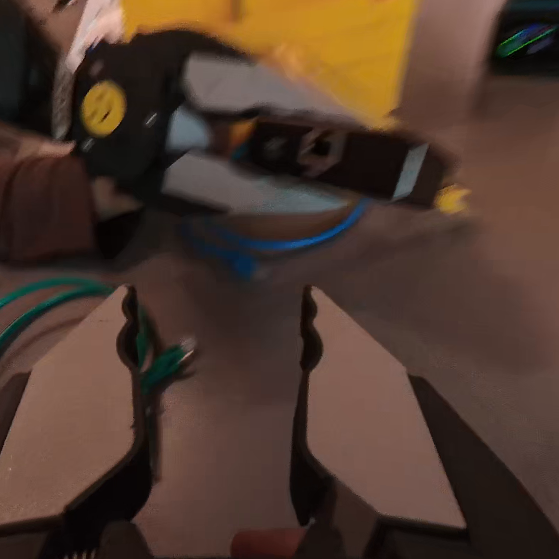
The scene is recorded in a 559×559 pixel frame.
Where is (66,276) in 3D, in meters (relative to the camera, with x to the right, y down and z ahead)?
(-0.185, -0.002, 0.313)

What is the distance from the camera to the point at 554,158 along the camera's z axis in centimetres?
32.7

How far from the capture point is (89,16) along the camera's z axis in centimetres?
78.2

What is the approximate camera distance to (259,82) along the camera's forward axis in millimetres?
214

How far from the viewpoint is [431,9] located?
52.6 cm

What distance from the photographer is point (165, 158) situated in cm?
23.1

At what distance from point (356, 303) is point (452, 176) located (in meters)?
0.14

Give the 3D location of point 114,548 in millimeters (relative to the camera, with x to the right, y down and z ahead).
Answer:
(-24, 39, 49)

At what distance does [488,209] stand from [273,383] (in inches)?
7.67

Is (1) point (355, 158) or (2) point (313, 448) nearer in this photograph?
(2) point (313, 448)

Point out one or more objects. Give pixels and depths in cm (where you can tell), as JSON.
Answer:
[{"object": "switch", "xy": [339, 161], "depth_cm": 18.8}, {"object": "grey table", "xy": [509, 312], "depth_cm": 24.5}, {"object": "yellow bin", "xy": [304, 11], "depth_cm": 31.5}, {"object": "blue cord", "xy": [264, 244]}, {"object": "yellow plug", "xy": [452, 199]}, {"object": "green cord", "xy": [6, 330]}]

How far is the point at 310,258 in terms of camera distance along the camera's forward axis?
0.956 ft

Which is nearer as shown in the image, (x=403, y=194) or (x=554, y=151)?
(x=403, y=194)

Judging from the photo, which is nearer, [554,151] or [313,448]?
[313,448]

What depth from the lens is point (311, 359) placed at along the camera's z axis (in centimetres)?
10.7

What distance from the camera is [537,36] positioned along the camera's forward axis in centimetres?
37.7

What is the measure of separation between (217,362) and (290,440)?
0.223ft

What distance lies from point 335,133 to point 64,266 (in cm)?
25.8
